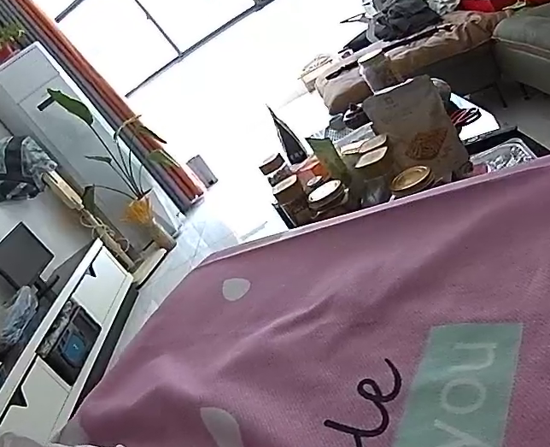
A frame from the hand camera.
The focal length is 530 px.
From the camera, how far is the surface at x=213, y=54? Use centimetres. 472.0
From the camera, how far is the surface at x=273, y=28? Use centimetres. 461.4
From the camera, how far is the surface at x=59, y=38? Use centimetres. 328.7
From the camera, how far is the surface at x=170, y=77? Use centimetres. 480.5
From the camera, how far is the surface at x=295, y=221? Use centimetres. 111.9
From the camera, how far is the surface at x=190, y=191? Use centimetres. 375.6
